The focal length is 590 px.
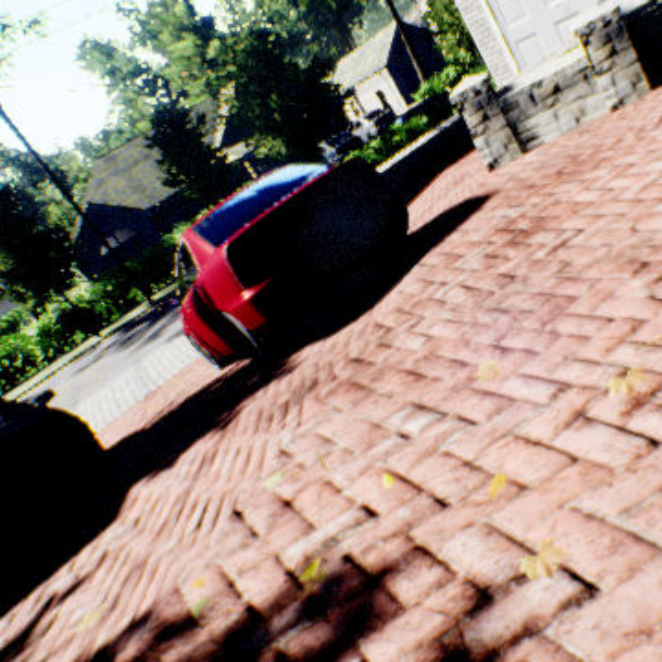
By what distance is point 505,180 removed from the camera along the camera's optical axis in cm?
546

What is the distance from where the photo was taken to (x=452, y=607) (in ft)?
6.10

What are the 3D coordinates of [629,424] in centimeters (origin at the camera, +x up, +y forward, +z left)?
(-33, 198, -106)

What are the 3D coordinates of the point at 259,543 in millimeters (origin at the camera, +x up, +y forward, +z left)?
(-950, 2833, 299)

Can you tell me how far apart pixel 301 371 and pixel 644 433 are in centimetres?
306

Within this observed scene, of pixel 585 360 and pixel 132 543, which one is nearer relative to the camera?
pixel 585 360

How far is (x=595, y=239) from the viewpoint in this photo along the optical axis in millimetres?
3282

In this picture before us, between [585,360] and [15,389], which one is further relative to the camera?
[15,389]

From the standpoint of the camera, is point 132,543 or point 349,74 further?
point 349,74

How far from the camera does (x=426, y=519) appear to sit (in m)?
2.26

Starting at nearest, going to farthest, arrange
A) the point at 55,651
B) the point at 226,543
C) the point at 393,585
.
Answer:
the point at 393,585 < the point at 226,543 < the point at 55,651

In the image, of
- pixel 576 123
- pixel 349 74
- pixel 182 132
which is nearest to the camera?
pixel 576 123

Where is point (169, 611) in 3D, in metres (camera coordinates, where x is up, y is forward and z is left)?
(-1.21, 2.83, 0.68)

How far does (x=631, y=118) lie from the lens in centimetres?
475

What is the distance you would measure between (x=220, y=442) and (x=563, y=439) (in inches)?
120

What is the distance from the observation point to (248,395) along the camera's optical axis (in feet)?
17.6

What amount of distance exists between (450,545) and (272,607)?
78 cm

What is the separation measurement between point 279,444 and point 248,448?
1.55 feet

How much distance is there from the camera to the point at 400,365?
3.47 m

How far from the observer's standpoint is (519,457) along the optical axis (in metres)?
2.20

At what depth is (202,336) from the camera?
7664 mm

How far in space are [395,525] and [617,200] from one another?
2560 millimetres

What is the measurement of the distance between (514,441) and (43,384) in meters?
24.4
